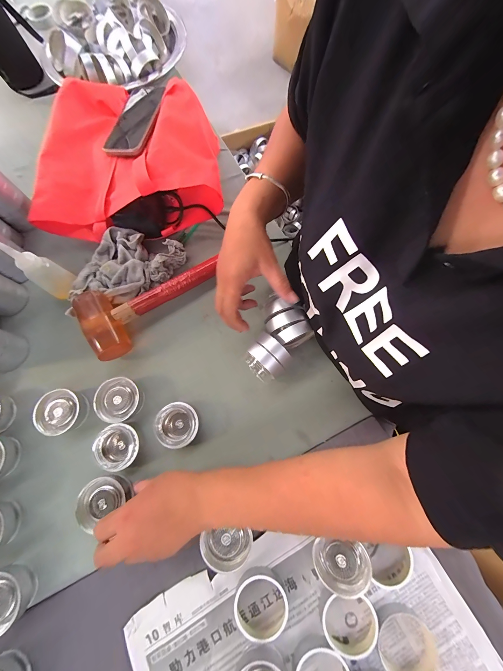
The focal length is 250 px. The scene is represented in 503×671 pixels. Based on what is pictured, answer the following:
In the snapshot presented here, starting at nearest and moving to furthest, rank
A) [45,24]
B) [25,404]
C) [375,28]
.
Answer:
[375,28], [25,404], [45,24]

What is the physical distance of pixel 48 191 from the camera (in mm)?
440

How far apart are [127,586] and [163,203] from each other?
60.3 centimetres

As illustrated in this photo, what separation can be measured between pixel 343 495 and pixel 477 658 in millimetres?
279

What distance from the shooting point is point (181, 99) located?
415 millimetres

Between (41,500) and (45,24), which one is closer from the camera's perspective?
(41,500)

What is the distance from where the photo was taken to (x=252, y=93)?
4.349 feet

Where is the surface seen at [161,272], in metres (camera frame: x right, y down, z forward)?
(-0.157, -0.110, 0.437)

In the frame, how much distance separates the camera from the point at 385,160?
194 millimetres

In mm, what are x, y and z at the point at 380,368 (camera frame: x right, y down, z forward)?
(135, 35, 263)

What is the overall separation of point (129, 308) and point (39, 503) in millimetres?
302

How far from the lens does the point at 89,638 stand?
1.014ft

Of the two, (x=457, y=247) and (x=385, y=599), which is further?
(x=385, y=599)

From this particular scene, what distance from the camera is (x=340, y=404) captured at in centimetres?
38.9

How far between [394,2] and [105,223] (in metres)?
0.449

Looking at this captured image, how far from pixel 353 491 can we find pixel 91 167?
2.103 ft

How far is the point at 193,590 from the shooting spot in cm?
31.7

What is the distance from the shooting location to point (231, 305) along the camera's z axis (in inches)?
13.37

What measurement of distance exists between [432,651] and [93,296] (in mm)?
639

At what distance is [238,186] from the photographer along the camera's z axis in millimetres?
512

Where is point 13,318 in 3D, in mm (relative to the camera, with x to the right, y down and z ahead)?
(-415, -30, 436)

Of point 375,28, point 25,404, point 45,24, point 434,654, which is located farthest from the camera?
point 45,24

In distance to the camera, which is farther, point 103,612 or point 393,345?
point 103,612
